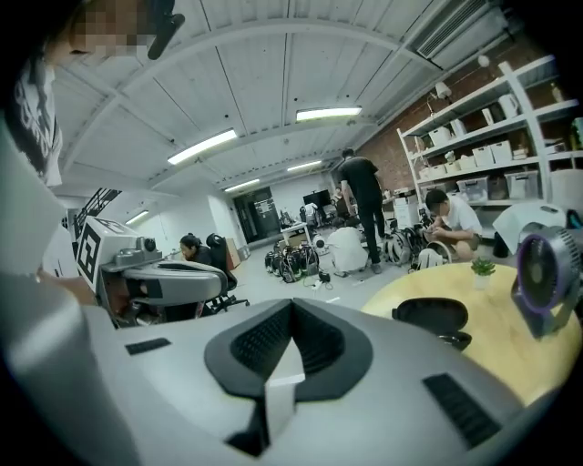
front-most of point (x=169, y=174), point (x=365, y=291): Point (x=365, y=291).
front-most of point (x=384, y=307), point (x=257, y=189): Point (x=384, y=307).
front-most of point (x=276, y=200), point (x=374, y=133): Point (x=374, y=133).
